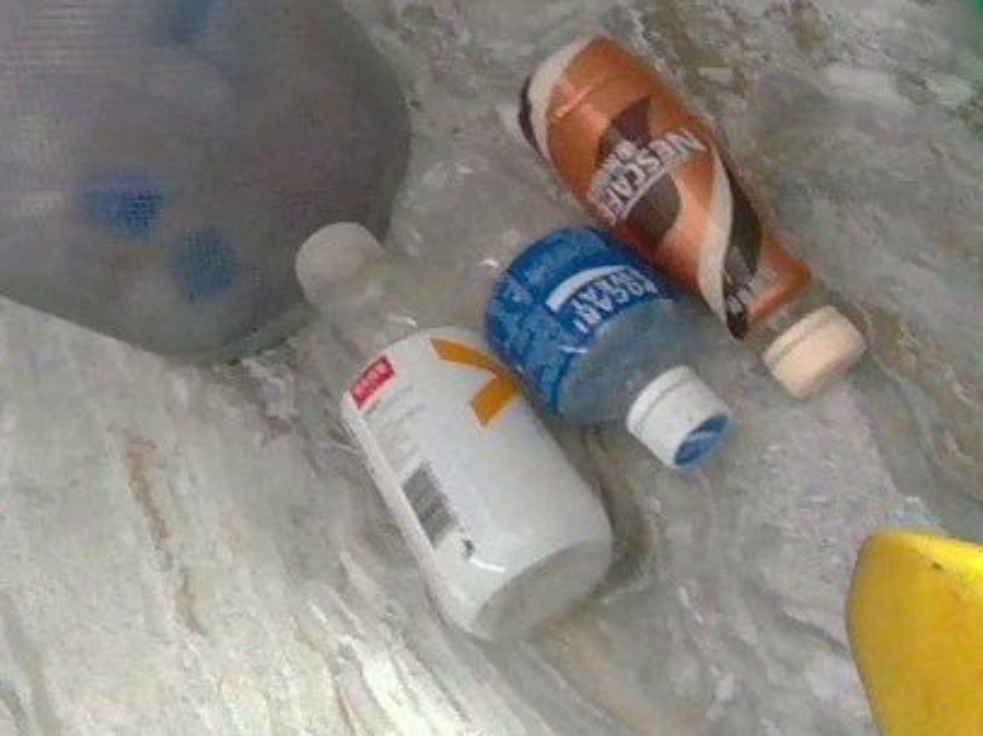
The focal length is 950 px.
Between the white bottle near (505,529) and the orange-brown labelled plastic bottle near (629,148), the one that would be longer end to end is the white bottle.
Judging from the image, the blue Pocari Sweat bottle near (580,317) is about 4 in long.
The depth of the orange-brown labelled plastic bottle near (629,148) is 14 in.
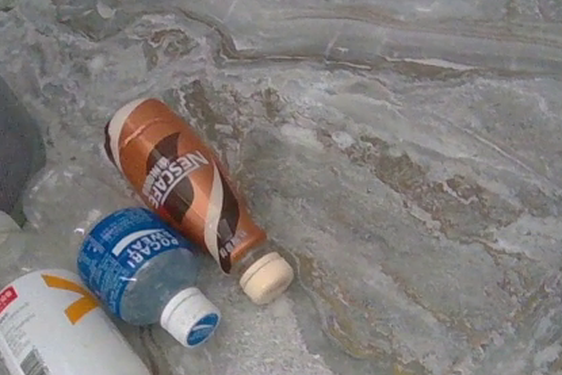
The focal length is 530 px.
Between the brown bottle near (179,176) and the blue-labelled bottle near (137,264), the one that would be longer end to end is the brown bottle.
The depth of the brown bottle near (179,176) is 13 in.
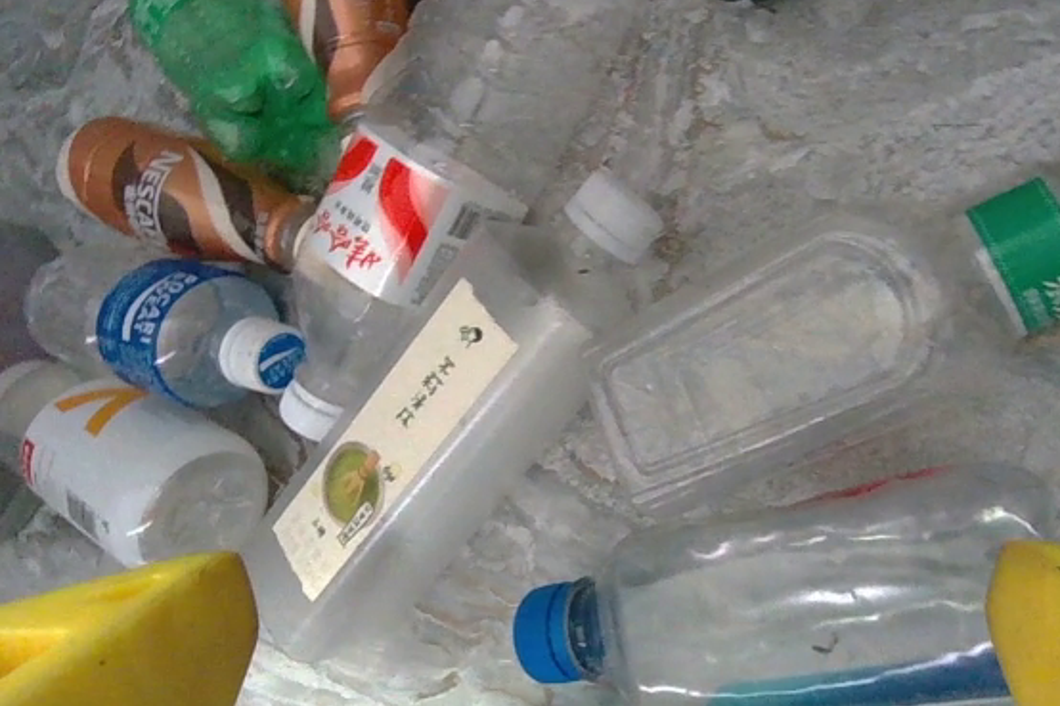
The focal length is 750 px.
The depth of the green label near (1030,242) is 7 in.
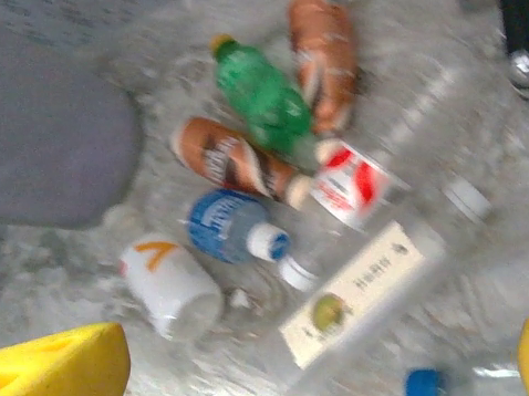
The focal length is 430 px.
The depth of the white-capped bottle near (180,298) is 15 in.
